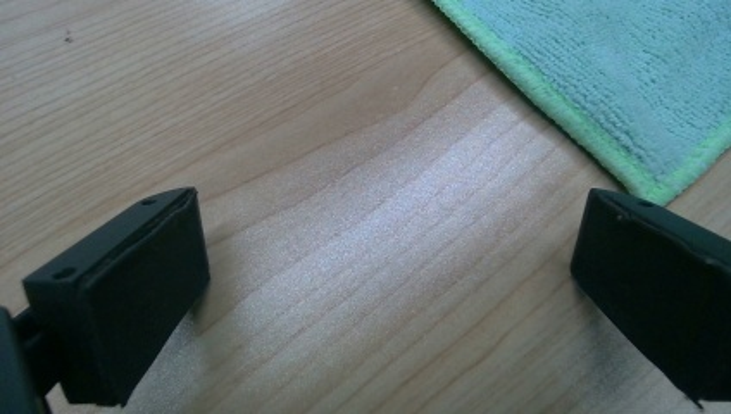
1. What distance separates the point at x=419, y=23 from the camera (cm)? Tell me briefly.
The depth of the point at x=419, y=23 is 13.0cm.
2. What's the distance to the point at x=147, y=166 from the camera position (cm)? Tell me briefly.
The distance from the camera to the point at x=147, y=166 is 10.8cm.
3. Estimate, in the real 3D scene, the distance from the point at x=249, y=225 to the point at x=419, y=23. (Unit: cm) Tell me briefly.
Measured in 3D, the distance from the point at x=249, y=225 to the point at x=419, y=23 is 9.0cm.
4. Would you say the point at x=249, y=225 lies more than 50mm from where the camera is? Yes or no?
Yes
